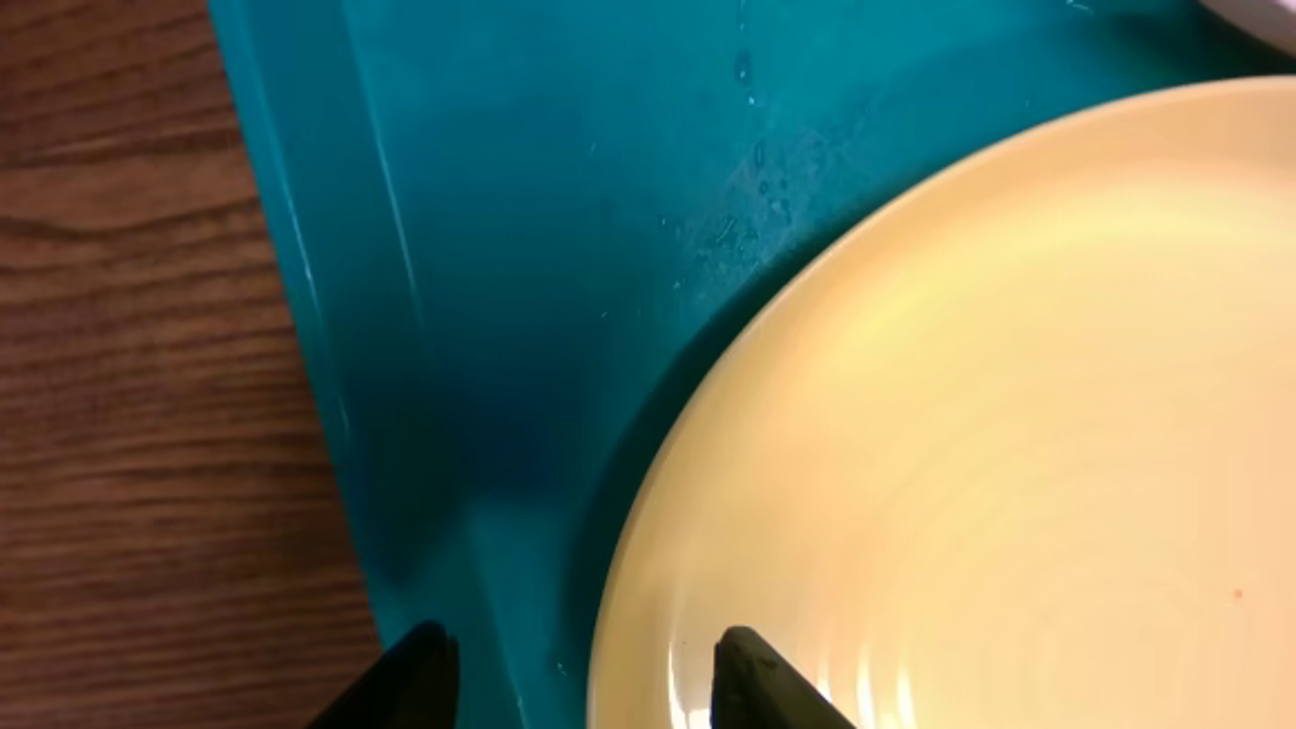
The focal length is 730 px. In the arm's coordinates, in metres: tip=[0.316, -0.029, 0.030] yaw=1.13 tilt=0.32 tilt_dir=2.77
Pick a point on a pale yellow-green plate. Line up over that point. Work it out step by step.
Pale yellow-green plate: pixel (971, 487)
Where the gripper would land: (582, 563)
Gap right in the image ≈ 0.065 m
Gap up in the image ≈ 0.017 m
Image right, in the arm's axes = (cos(yaw), sin(yaw)) = (cos(1.13), sin(1.13)) = (0.427, 0.904)
Image up, in the arm's axes = (-sin(yaw), cos(yaw)) = (-0.904, 0.427)
Move = gap right × image right + gap up × image up = 0.065 × (0.427, 0.904) + 0.017 × (-0.904, 0.427) = (0.012, 0.066) m
New position = tip + move = (0.316, -0.029) + (0.012, 0.066) = (0.328, 0.037) m
Length of the move = √(0.012² + 0.066²) = 0.067 m
Lined up to begin with (within 0.02 m)? 0.067 ≥ 0.02, so no
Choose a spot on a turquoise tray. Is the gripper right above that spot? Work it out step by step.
Turquoise tray: pixel (561, 170)
Where the gripper would land: (582, 563)
Gap right in the image ≈ -0.004 m
Gap up in the image ≈ 0.069 m
Image right, in the arm's axes = (cos(yaw), sin(yaw)) = (cos(1.13), sin(1.13)) = (0.427, 0.904)
Image up, in the arm's axes = (-sin(yaw), cos(yaw)) = (-0.904, 0.427)
Move = gap right × image right + gap up × image up = -0.004 × (0.427, 0.904) + 0.069 × (-0.904, 0.427) = (-0.064, 0.026) m
New position = tip + move = (0.316, -0.029) + (-0.064, 0.026) = (0.252, -0.003) m
Length of the move = √((-0.064)² + 0.026²) = 0.069 m
Lined up (within 0.02 m)? 0.069 ≥ 0.02, so no
